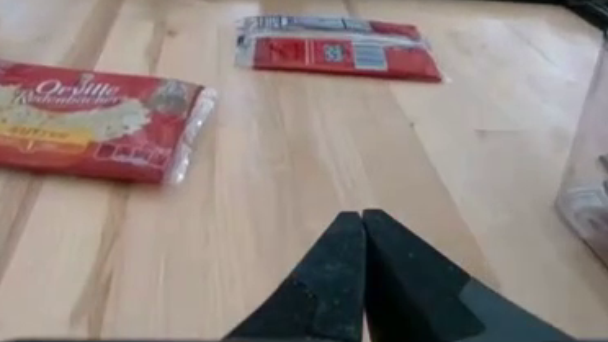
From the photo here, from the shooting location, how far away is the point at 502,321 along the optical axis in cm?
6.3

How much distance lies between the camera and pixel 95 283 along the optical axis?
23.9 cm

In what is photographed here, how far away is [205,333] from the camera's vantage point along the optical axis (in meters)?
0.225

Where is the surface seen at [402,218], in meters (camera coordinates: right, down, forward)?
(0.055, 0.026, 0.296)

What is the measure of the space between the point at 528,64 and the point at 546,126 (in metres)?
0.118

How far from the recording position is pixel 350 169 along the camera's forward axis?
0.328 metres

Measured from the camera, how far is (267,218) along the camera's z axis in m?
0.285

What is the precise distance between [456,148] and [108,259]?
232 mm

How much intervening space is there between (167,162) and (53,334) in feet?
0.372

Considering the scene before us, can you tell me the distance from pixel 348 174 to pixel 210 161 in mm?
85

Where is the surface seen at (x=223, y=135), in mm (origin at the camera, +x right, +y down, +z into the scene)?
(-53, -24, 344)

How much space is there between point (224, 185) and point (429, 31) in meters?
0.324

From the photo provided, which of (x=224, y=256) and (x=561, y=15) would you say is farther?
(x=561, y=15)

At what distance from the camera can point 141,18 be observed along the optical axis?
1.591 feet

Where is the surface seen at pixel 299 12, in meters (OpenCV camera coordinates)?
(-0.004, -0.164, 0.538)

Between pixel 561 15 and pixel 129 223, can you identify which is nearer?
pixel 129 223

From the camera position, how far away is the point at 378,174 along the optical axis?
12.85 inches

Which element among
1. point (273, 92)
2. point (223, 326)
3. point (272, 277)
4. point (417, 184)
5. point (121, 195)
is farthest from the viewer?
point (273, 92)

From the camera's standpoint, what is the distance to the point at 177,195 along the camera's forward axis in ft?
0.959

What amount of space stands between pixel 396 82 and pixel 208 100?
0.514ft

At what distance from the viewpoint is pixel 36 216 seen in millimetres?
269

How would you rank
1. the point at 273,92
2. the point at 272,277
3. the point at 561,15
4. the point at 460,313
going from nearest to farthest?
the point at 460,313 → the point at 272,277 → the point at 273,92 → the point at 561,15

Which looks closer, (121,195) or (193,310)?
(193,310)
